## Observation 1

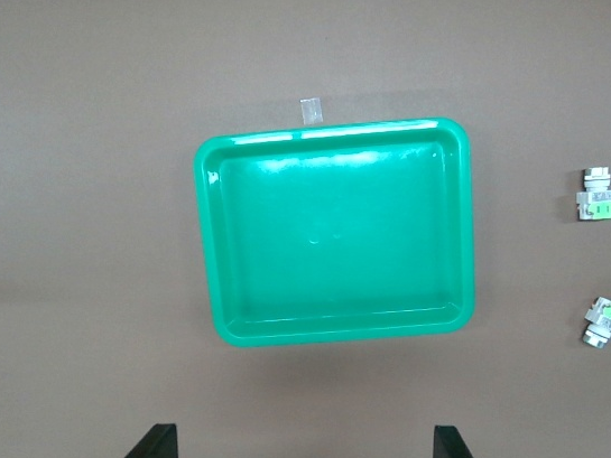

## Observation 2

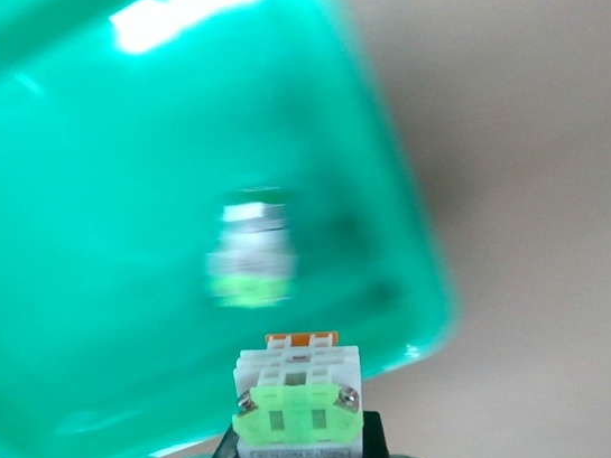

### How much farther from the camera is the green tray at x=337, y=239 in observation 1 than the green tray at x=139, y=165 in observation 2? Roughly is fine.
32 cm

